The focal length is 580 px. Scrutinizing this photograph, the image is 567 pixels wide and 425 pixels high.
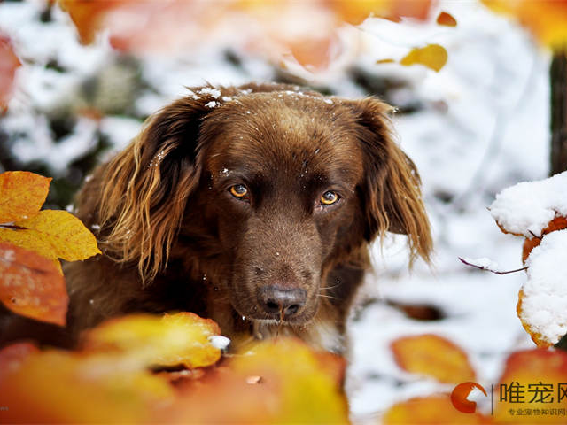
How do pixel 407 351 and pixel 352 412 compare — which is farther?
pixel 352 412

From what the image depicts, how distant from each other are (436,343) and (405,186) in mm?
1012

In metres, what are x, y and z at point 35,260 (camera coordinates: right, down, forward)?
(-0.71, 0.14, 1.66)

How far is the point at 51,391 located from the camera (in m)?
1.28

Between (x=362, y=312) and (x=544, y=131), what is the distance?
306cm

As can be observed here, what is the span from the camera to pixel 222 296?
3.07 m

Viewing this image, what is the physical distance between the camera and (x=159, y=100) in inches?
214

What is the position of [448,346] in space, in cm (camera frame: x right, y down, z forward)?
(71, 57, 252)

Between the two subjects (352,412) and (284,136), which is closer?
(284,136)

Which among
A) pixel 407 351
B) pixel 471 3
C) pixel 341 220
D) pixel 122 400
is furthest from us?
pixel 471 3

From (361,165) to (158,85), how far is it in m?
3.06

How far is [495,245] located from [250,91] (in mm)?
3895

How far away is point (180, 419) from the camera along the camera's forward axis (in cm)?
133

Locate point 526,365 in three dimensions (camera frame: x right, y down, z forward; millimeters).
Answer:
(867, 545, 2105)

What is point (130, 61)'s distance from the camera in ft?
18.0

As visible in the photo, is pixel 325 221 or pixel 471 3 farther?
pixel 471 3

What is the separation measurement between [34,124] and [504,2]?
3.99 metres

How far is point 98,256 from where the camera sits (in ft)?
10.4

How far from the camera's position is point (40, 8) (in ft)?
15.9

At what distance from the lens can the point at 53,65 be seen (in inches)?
199

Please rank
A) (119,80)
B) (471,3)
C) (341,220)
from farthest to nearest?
1. (119,80)
2. (471,3)
3. (341,220)

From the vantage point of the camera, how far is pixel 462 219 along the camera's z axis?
6.36m

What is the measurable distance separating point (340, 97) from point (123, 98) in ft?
9.06
